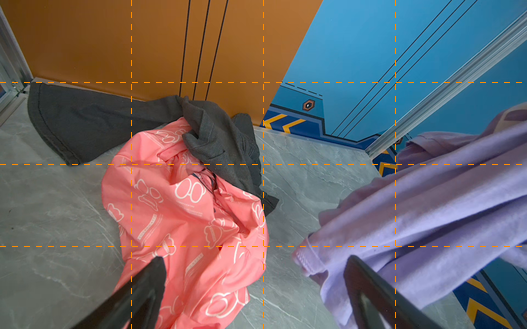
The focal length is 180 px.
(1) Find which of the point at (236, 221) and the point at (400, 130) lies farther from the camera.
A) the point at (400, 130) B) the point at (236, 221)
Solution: A
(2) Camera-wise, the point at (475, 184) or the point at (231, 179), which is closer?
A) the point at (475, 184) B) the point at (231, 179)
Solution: A
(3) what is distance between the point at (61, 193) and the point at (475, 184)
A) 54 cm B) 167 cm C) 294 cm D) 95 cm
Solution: A
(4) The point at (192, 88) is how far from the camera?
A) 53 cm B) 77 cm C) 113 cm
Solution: A
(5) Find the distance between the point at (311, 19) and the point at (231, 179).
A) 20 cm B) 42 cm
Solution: B
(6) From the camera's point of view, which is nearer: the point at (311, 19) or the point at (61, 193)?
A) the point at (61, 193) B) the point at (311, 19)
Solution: A
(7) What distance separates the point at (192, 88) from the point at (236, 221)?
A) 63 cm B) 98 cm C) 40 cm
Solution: C
